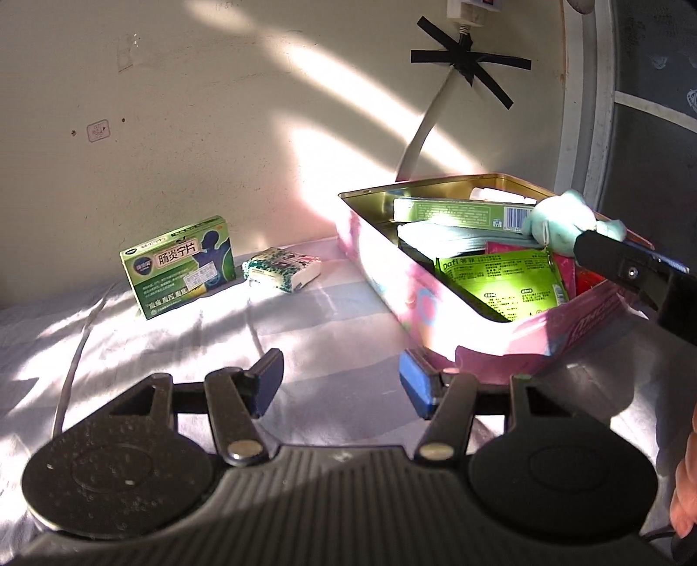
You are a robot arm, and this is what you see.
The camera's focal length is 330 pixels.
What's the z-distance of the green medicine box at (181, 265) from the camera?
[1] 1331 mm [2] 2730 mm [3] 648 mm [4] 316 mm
4
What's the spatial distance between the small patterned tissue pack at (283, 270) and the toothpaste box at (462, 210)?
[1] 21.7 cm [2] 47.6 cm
1
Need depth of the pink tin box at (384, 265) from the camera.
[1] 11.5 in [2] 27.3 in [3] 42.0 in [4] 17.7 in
1
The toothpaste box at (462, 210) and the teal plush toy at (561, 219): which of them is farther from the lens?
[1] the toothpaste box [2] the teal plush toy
1
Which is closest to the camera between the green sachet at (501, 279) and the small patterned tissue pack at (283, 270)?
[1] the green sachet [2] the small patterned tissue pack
1
